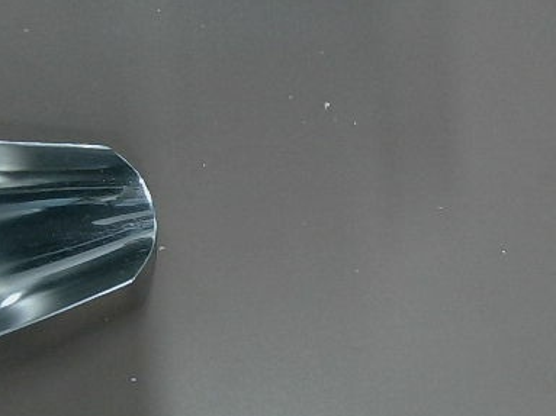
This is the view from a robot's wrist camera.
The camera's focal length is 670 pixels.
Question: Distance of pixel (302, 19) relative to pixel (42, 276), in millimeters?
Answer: 187 mm.

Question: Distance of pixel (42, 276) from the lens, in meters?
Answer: 0.33 m.

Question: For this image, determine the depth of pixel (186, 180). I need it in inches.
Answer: 14 in.

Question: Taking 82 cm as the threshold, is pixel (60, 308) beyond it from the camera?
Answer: No.

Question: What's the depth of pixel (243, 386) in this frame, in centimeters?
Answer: 35 cm.

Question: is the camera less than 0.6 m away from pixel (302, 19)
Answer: Yes.

